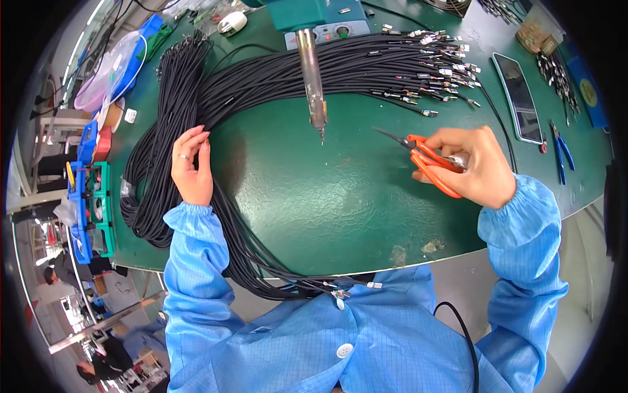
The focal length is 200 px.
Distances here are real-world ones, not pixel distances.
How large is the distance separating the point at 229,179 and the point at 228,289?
0.672 feet

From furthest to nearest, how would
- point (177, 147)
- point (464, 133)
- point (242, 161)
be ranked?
point (242, 161), point (177, 147), point (464, 133)

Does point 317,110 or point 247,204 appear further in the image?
point 247,204

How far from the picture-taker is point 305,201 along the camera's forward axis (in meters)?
0.27

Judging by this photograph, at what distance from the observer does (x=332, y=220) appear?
263 mm

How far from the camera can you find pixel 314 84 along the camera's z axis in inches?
5.28

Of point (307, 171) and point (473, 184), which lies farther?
point (307, 171)

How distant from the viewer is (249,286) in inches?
12.08

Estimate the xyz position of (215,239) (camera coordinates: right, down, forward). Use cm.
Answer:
(-14.1, 4.2, 25.7)

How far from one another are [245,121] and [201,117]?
87 millimetres

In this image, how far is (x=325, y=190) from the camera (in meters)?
0.26

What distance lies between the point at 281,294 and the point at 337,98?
317 millimetres

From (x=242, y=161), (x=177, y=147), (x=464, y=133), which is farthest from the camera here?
(x=242, y=161)

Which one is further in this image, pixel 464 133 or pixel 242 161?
pixel 242 161

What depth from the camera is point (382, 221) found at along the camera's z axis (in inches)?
9.72

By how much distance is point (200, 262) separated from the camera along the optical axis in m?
0.25

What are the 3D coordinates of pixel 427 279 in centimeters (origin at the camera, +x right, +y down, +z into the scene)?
(27.4, 16.9, 40.7)

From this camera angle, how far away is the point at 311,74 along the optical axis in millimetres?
129

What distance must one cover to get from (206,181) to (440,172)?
0.29m

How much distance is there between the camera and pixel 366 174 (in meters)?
0.25

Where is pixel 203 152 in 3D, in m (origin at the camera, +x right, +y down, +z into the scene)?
(-0.163, -0.084, 0.254)

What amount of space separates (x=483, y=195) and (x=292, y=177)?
0.23 metres

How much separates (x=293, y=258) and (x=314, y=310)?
0.08m
